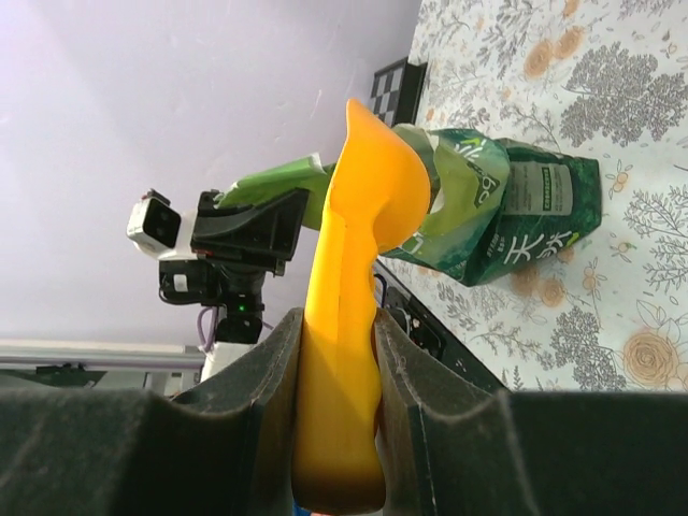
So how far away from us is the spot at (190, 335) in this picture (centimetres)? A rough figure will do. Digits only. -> 91
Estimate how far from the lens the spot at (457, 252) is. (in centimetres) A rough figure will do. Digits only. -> 35
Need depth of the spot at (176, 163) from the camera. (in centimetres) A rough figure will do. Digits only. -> 80
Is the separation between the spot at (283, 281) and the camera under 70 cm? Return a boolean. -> False
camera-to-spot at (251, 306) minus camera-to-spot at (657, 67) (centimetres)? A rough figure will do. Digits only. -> 20
